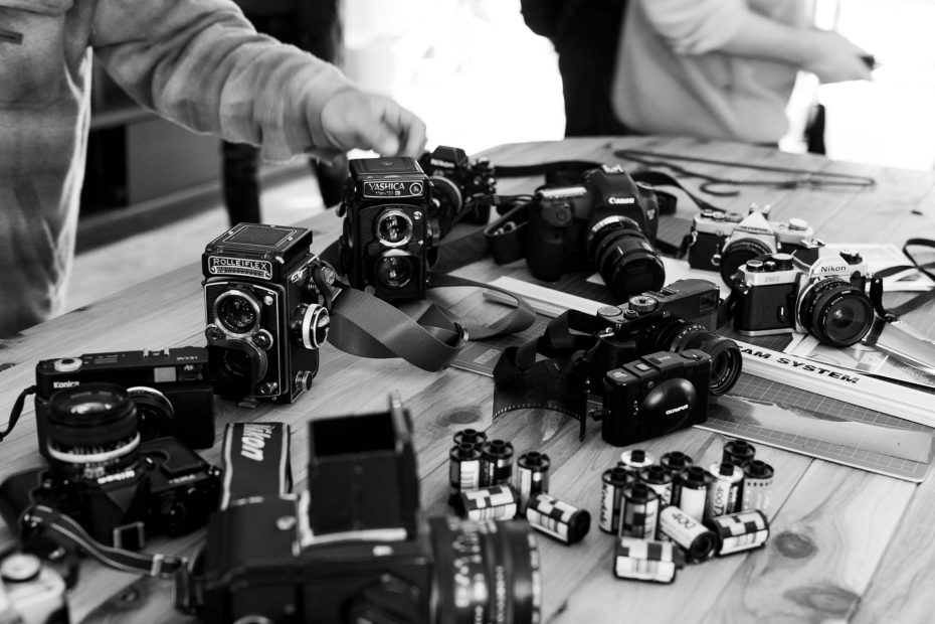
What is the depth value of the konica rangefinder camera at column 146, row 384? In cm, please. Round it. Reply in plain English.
Relative to the camera, the konica rangefinder camera at column 146, row 384 sits at a depth of 123 centimetres.
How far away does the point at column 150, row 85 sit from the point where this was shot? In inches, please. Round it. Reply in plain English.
The point at column 150, row 85 has a depth from the camera of 67 inches.
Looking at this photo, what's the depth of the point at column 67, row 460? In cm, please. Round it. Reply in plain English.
The point at column 67, row 460 sits 112 centimetres from the camera.
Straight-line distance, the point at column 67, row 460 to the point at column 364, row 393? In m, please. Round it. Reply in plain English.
Between the point at column 67, row 460 and the point at column 364, row 393, the distance is 0.31 metres.
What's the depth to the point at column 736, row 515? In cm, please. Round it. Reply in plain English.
The point at column 736, row 515 has a depth from the camera of 116 centimetres.
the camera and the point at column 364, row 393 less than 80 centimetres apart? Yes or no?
no
